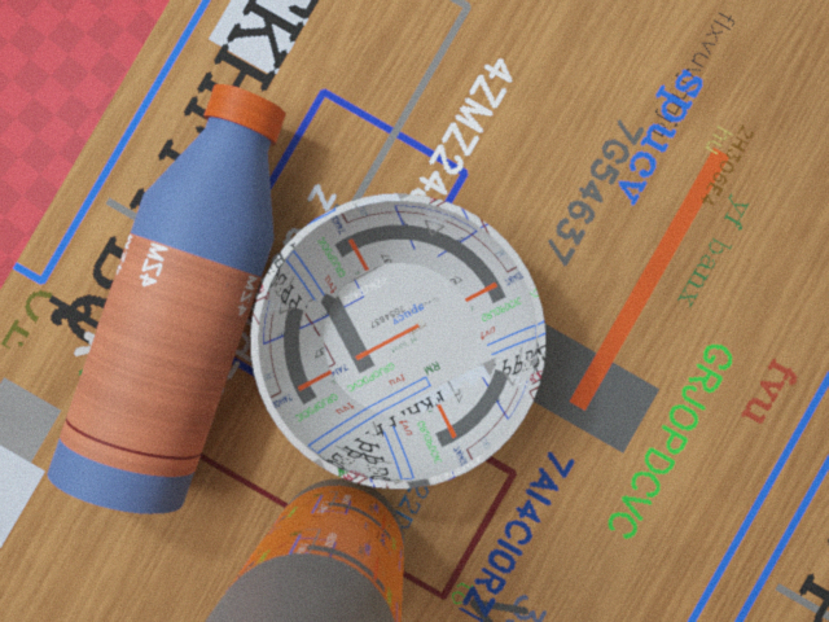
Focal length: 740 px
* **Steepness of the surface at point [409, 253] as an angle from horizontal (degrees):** 50
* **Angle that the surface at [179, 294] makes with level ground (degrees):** 14
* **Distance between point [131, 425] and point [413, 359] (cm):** 11.7
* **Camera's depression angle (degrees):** 89
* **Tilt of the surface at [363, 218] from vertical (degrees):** 25
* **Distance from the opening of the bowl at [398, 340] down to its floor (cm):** 3.5
